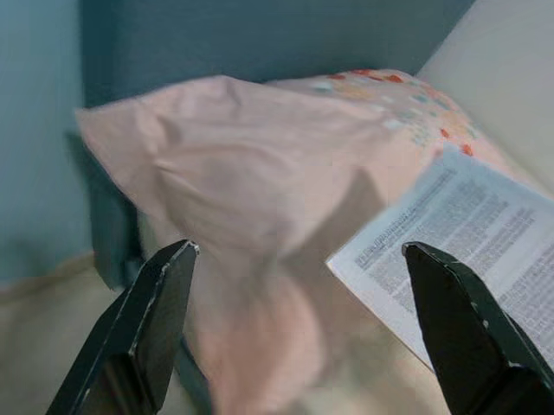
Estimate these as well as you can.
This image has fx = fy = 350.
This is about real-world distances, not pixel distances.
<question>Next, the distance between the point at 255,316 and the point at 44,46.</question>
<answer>36.7cm</answer>
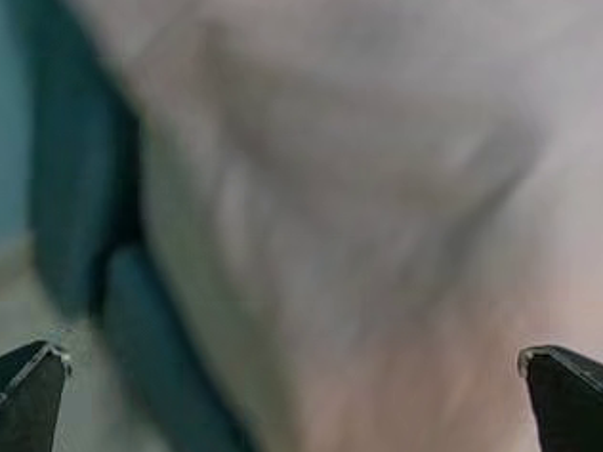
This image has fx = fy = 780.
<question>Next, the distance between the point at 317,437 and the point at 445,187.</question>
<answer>13.9cm</answer>
